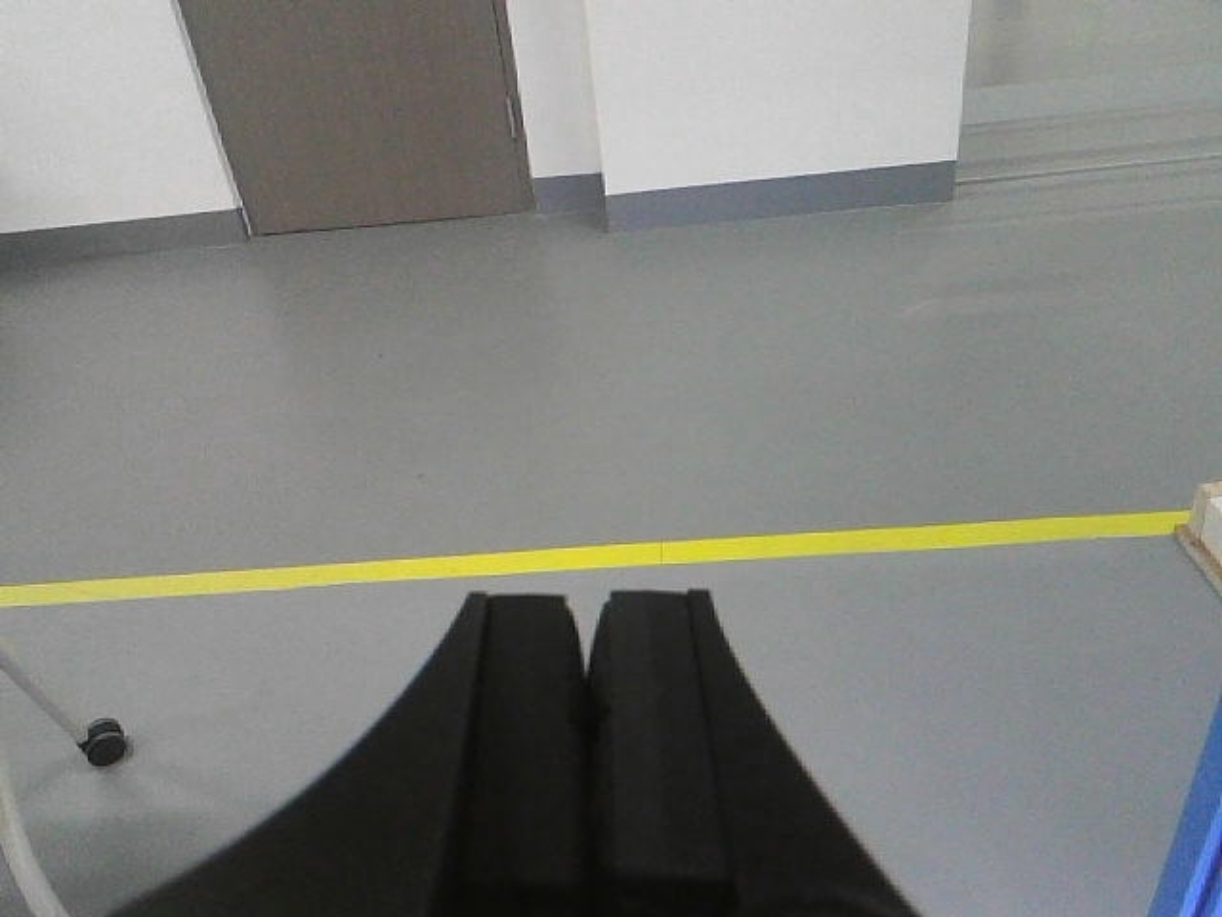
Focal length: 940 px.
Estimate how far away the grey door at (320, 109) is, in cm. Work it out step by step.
True size ≈ 91.3 cm
Edge pixels: (215, 118), (515, 93)
Size in pixels = √((515 − 215)² + (118 − 93)²) = 301 px
Distance from the camera = focal length × true size / size in pixels = 940 × 91.3 / 301 = 285.1 cm
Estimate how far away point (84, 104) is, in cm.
284.5
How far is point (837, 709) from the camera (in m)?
1.19
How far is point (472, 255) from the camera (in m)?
2.70
